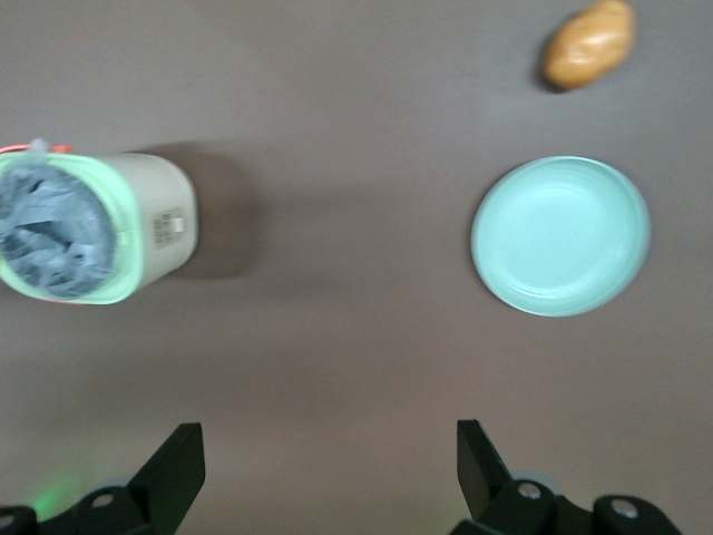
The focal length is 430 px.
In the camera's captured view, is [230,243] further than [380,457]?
No

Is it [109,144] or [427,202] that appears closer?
[427,202]

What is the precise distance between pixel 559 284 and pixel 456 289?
0.131 m

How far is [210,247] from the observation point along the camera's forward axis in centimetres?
61.2

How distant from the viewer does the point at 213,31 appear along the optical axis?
1.739 feet

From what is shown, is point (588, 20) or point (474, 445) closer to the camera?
point (474, 445)

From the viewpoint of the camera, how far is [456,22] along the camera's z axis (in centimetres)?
49.3

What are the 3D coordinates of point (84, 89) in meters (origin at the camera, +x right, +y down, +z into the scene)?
(-0.373, -0.240, 0.572)

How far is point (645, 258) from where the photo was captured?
1.754ft

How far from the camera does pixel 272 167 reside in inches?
22.36

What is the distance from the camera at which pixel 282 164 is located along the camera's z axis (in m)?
0.565

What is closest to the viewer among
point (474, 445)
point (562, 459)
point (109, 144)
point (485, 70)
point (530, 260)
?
point (474, 445)

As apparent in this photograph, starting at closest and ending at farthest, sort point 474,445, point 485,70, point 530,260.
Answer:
point 474,445 < point 485,70 < point 530,260

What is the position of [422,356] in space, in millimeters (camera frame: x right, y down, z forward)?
(87, 125, 612)

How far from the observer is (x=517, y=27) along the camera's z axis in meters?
0.486

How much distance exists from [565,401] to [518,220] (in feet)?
0.897

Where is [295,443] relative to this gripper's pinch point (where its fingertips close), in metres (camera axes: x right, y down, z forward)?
(-0.095, 0.226, 0.528)

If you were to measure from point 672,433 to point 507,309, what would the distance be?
0.295m

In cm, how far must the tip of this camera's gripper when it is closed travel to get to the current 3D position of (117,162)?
41.9

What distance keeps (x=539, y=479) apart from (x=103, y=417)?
28.20 inches

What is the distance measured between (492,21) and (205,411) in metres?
0.684

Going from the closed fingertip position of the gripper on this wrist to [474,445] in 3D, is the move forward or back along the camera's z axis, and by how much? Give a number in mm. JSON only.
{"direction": "back", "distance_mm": 36}

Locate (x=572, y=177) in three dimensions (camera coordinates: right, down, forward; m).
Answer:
(0.253, -0.109, 0.512)

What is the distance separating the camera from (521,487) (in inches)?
3.75

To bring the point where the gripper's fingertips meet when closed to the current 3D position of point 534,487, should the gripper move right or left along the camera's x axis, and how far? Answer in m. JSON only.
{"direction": "right", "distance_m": 0.048}

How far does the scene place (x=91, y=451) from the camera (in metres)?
0.749

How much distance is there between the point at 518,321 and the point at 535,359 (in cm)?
6.2
